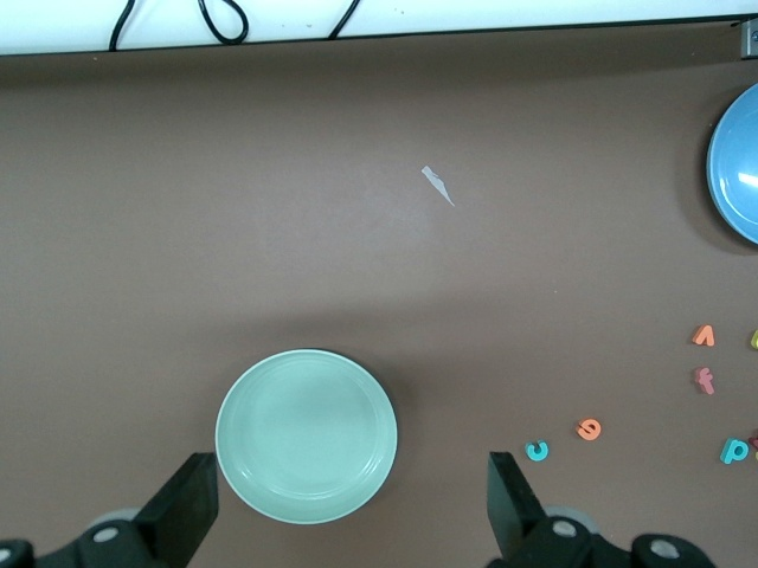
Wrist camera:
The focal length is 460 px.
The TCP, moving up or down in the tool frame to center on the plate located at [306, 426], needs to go 12.5 centimeters down.
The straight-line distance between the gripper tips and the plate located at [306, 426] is 37.6 centimeters.
